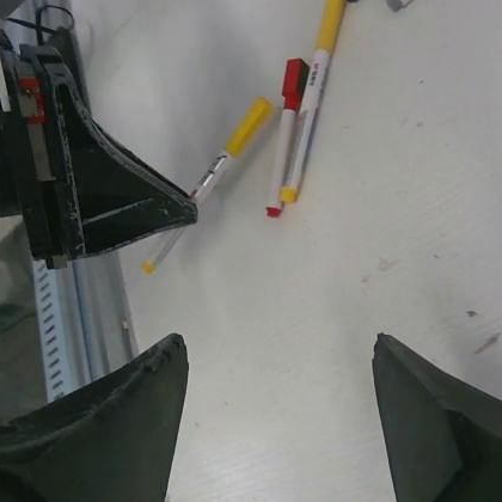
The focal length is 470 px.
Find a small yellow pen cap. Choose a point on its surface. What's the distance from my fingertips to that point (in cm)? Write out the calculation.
Where the fingertips would meet: pixel (280, 345), depth ≈ 14.9 cm
Small yellow pen cap: pixel (257, 114), depth ≈ 30.6 cm
Ahead = object depth − fingertip depth = 30.6 − 14.9 = 15.7 cm
Right of the fingertips ≈ -1.7 cm
Down from the fingertips ≈ -13.4 cm
Straight-line distance = √(ahead² + right² + down²) = √(15.7² + (-1.7)² + (-13.4)²) = 20.7 cm
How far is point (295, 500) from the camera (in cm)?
26.6
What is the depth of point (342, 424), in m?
0.258
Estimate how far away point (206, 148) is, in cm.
35.2
